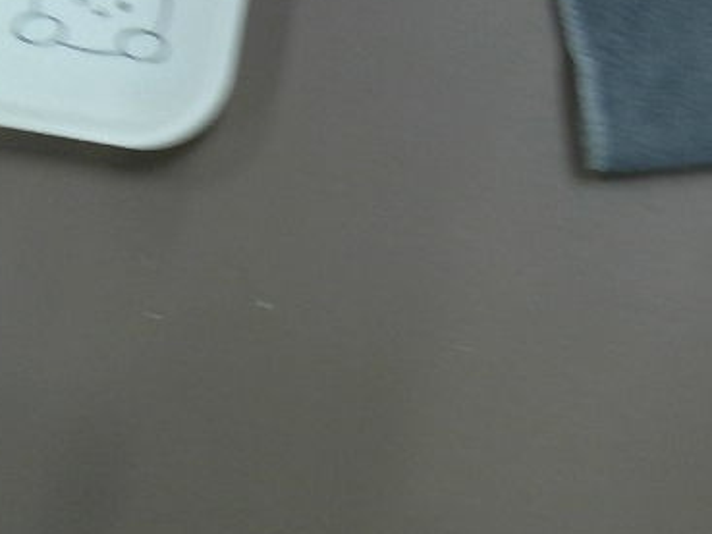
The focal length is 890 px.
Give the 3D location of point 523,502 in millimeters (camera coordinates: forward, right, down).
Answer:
(312, 59, 83)

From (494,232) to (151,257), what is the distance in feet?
0.416

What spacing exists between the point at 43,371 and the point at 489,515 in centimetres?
17.0

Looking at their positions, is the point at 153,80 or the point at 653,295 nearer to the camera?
the point at 653,295

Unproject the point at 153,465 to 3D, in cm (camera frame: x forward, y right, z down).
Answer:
(32.3, -7.3, 7.2)

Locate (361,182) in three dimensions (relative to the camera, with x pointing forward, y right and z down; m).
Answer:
(0.330, 0.002, -0.031)

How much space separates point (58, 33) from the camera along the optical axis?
1.131 feet

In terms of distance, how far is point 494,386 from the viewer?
318 mm

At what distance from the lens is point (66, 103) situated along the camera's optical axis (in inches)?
13.42

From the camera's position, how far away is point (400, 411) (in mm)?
319

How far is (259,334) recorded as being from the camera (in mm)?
326

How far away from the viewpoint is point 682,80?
32.0 cm

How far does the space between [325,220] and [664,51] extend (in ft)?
0.452

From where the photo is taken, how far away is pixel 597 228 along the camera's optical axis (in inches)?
12.66

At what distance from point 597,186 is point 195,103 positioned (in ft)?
0.497

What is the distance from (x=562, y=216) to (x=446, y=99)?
6.1 cm

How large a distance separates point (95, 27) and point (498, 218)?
0.556 ft

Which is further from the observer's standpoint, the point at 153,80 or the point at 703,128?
the point at 153,80

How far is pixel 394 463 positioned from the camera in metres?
0.317

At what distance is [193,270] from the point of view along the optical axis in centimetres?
33.0
